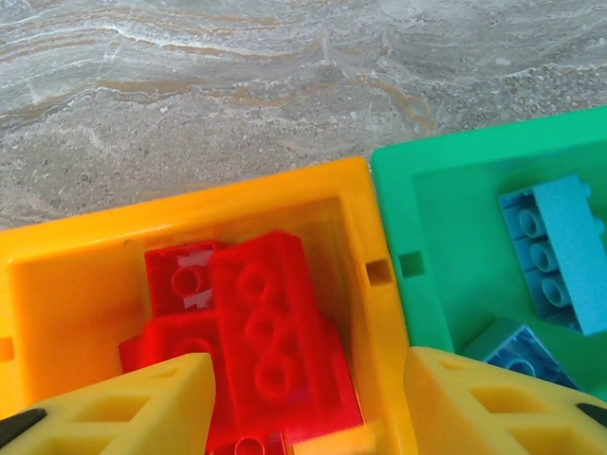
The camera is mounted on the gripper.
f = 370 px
**Estimate the distance from the camera to the green bin located at (x=474, y=142). Answer in cm. Roughly is fine. Say it as you would aloud.**
eleven centimetres

**How far into the scene is the spot at pixel (x=95, y=27), counting from the camera (cm)? Roughly is fine. Say it as you would aloud.**
nineteen centimetres

**Given 14 centimetres, is the spot at pixel (x=392, y=180) nearer the camera than that? Yes or no?**
yes

**I want to know how far the spot at pixel (x=149, y=397) is from the green bin located at (x=474, y=142). Answer in cm. Roughly is fine. Say it as you would aloud.**
ten centimetres

**Quick one: the spot at pixel (x=149, y=397) or the spot at pixel (x=518, y=365), which is farther out from the camera?**
the spot at pixel (x=518, y=365)

**Next, the distance between the spot at pixel (x=518, y=365) and the spot at pixel (x=392, y=180). Answer in cm. Roughly is fine. Say it as you would aloud.**
eleven centimetres

**Nearer to camera: the spot at pixel (x=423, y=292), or the spot at pixel (x=26, y=25)?**
the spot at pixel (x=423, y=292)

